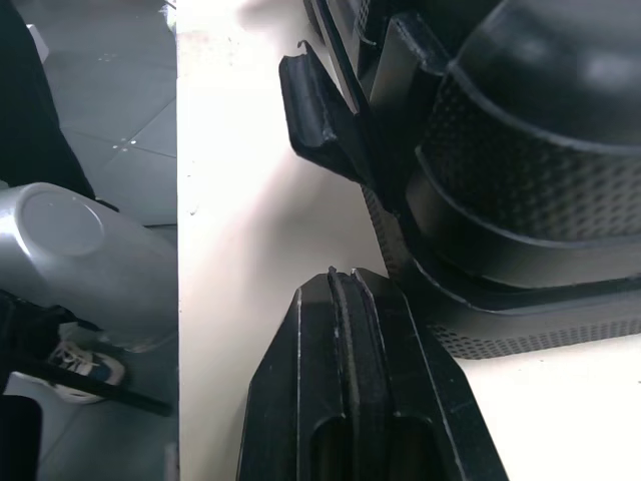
Which is farther away in this picture, pixel (252, 97) or pixel (332, 346)? Answer in a sentence.
Answer: Of the pair pixel (252, 97) and pixel (332, 346), the one farther out is pixel (252, 97).
So how far away from us is the latch at (321, 121) in this picture? Answer in a sentence.
Answer: From the lens, the latch at (321, 121) is about 66 millimetres away.
Estimate the extra distance from the camera to pixel (229, 439) compared with pixel (321, 355). Answer in a sentence.
Answer: Relative to the camera, pixel (229, 439) is deeper than pixel (321, 355) by 29 millimetres.
What's the camera depth reading for pixel (588, 400)? Answer in a sentence.
Answer: Pixel (588, 400) has a depth from the camera of 87 millimetres.
In this photo, does pixel (414, 332) lie less than 200 millimetres from the point the shot was taken from? (Y/N)
Answer: Y.
